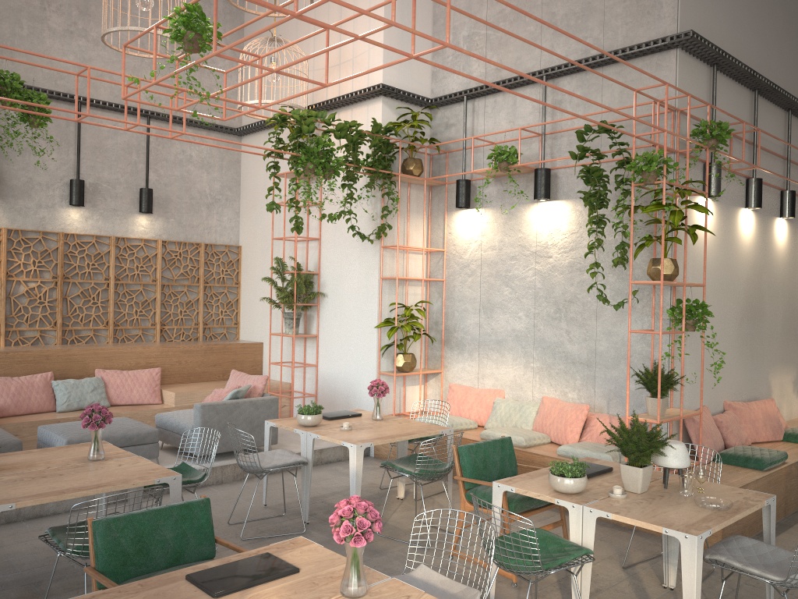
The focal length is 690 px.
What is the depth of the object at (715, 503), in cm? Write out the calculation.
Opposite edges: (694, 500), (731, 505)
Real size ≈ 23.2 cm
Apparent size = √((731 - 694)² + (505 - 500)²) = 37 px
Depth = focal length · real size / apparent size = 690 · 23.2 / 37 = 432.6 cm
